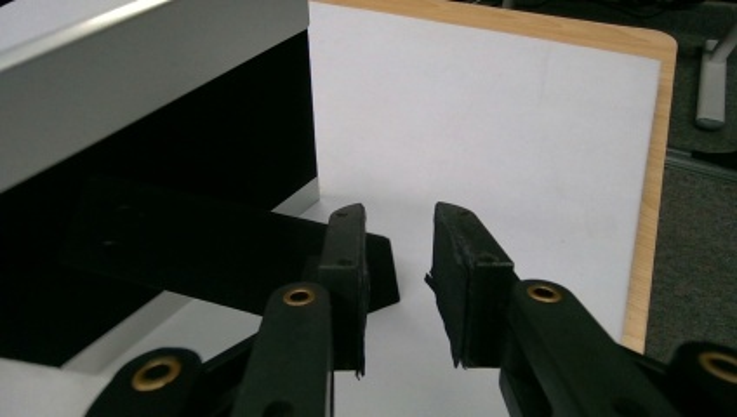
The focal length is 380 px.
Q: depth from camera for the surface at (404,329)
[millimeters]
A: 200 millimeters
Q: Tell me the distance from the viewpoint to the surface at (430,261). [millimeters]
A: 224 millimeters
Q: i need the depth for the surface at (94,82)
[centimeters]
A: 12.0 centimeters
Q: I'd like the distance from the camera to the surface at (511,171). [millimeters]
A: 264 millimeters
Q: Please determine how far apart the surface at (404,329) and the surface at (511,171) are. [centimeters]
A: 13.8 centimeters
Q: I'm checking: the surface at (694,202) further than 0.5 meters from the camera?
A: Yep
